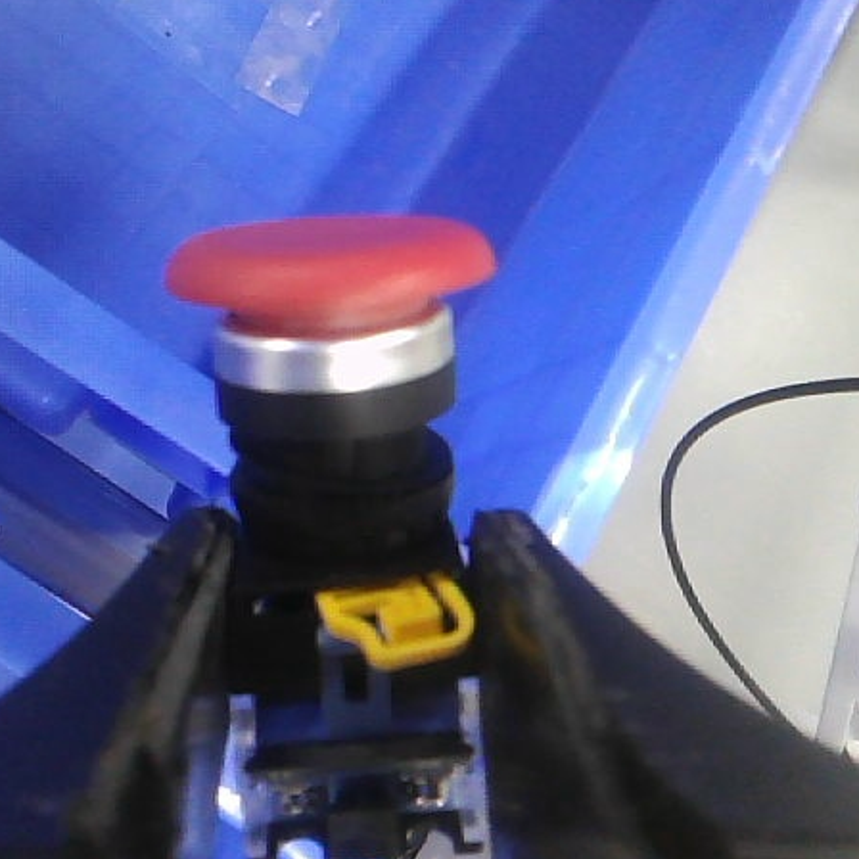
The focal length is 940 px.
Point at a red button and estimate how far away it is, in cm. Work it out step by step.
Pixel: (303, 277)
Edges: (167, 285), (493, 267)
Apparent span = √((493 − 167)² + (285 − 267)²) = 326 px
True span ≈ 4.0 cm
Distance = focal length × true span ÷ apparent span = 940 × 4.0 ÷ 326 = 11.5 cm
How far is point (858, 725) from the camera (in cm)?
50.9
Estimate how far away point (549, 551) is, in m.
0.11
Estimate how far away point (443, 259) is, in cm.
11.1
